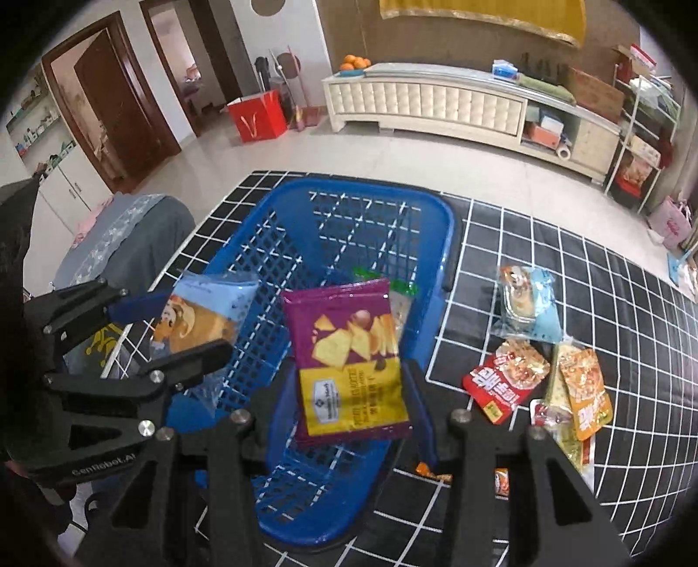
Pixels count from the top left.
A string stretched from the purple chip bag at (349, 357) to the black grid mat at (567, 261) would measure 367 mm.
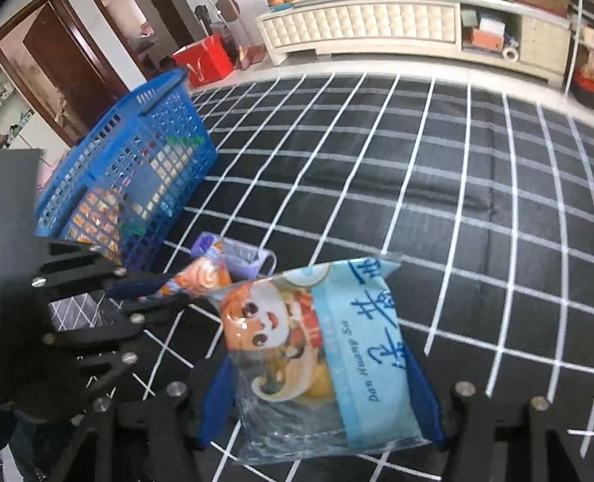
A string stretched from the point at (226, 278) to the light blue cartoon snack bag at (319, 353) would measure 99 mm.
